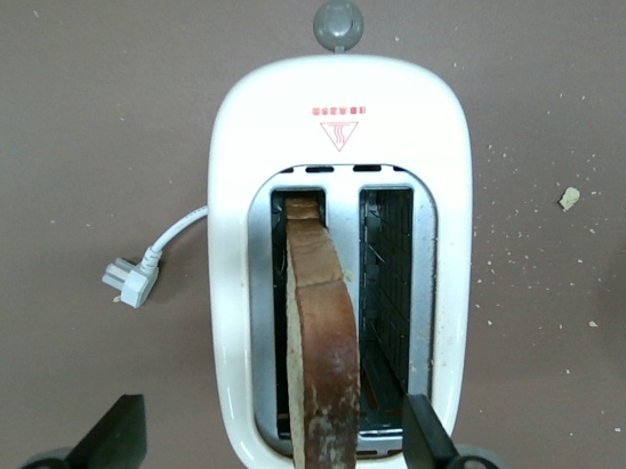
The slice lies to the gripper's right.
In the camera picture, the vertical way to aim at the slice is up.
